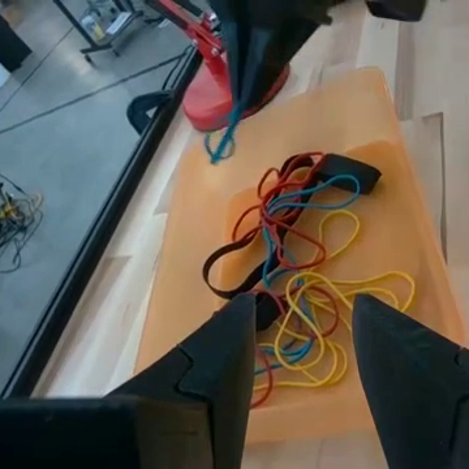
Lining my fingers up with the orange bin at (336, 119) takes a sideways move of five centimetres to the right.
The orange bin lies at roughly forty centimetres from the camera.
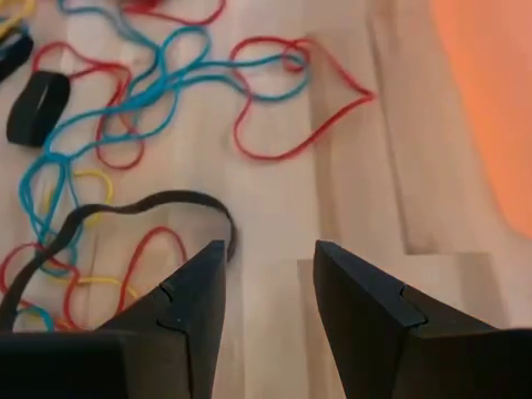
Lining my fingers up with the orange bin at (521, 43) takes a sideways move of sixteen centimetres to the right.
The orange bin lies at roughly twenty-two centimetres from the camera.
